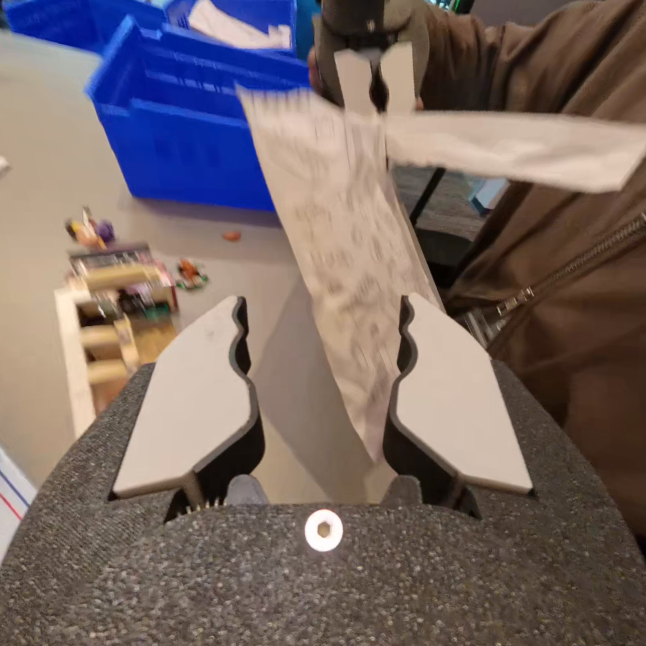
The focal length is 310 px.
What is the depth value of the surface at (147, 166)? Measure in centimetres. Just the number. 31.3
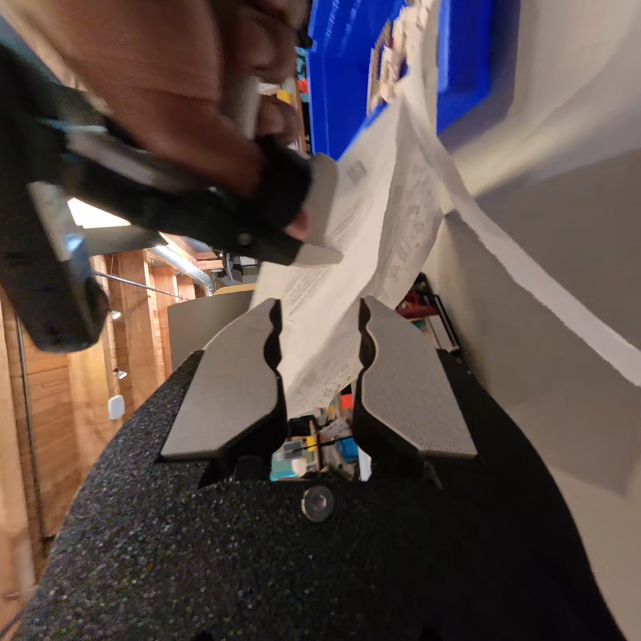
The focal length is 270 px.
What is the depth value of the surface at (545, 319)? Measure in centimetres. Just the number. 19.6
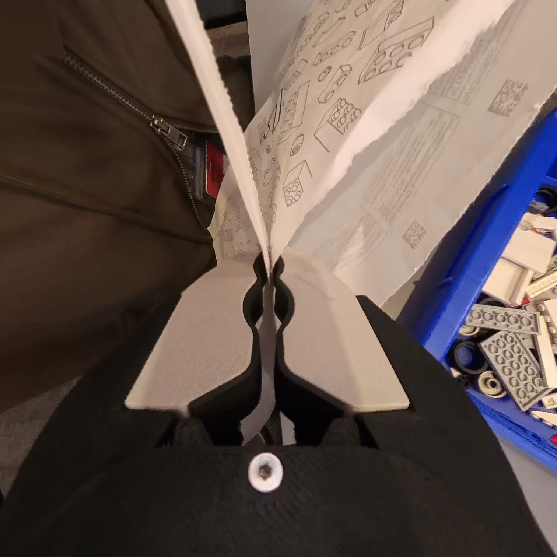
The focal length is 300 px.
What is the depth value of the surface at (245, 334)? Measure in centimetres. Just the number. 8.2
